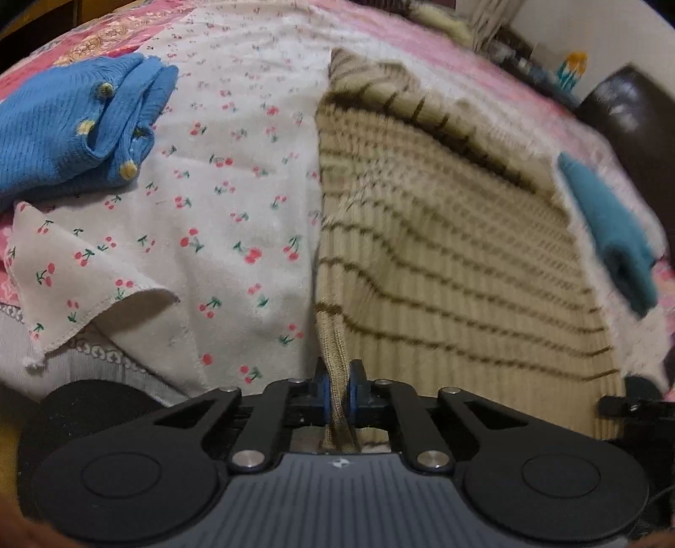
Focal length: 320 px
is the spot at pixel [227, 294] further away than 30cm from cam
Yes or no?
Answer:
no
Is the spot at pixel [322, 185] or the spot at pixel [476, 90] the nearer one?
Answer:
Between the spot at pixel [476, 90] and the spot at pixel [322, 185], the nearer to the camera turns out to be the spot at pixel [322, 185].
How far apart are the spot at pixel [295, 33] and the spot at pixel [237, 69] in real space, point to point? Roughly is fine.
Answer:
The distance from the spot at pixel [295, 33] to the spot at pixel [237, 69] is 20cm.
Distance from camera: which is greater, the spot at pixel [237, 69] or the spot at pixel [175, 118]?
Answer:
As for the spot at pixel [237, 69] and the spot at pixel [175, 118], the farther away is the spot at pixel [237, 69].
For the spot at pixel [439, 331] and the spot at pixel [295, 33], whose distance to the camera is larger?
Answer:
Of the spot at pixel [439, 331] and the spot at pixel [295, 33], the one with the larger depth is the spot at pixel [295, 33].
